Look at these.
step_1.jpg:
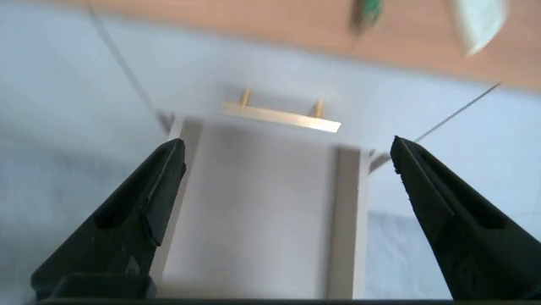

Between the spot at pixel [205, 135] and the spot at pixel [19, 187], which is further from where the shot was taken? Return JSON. {"result": "spot at pixel [19, 187]"}
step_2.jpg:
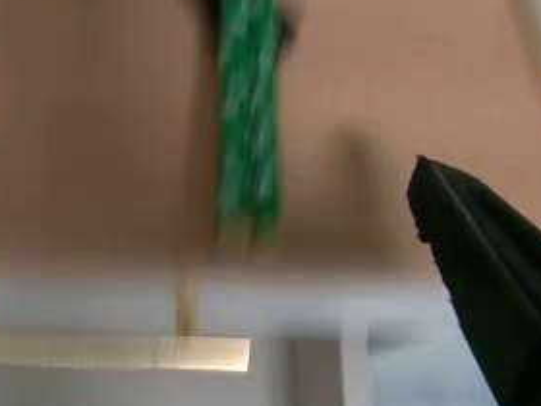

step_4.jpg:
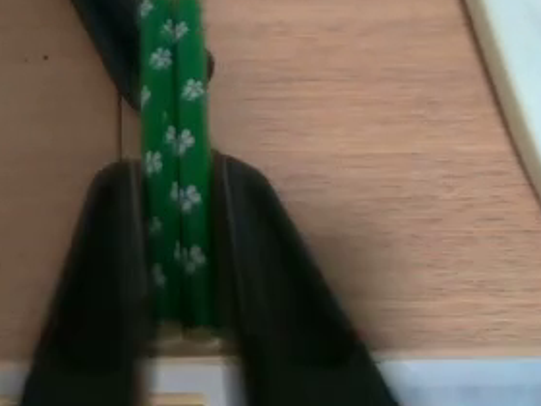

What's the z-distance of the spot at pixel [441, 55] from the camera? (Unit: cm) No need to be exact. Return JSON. {"result_cm": 16}
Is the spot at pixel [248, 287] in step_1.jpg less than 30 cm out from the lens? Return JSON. {"result": false}
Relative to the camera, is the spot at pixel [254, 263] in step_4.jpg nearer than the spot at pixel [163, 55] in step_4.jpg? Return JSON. {"result": true}
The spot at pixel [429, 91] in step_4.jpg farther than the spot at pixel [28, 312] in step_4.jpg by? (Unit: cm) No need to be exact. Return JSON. {"result_cm": 3}
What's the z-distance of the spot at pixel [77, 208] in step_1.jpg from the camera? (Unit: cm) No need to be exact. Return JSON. {"result_cm": 90}
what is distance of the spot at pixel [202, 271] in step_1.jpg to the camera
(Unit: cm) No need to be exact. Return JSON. {"result_cm": 56}
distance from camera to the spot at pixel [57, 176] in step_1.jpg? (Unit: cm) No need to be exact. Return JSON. {"result_cm": 93}
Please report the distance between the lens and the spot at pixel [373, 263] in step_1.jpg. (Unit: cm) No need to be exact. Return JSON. {"result_cm": 89}
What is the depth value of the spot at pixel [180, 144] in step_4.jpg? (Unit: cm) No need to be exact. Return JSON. {"result_cm": 12}
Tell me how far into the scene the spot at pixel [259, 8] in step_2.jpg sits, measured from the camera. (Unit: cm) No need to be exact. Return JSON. {"result_cm": 18}
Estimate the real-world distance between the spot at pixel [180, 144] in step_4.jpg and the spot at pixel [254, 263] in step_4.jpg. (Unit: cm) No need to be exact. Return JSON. {"result_cm": 3}
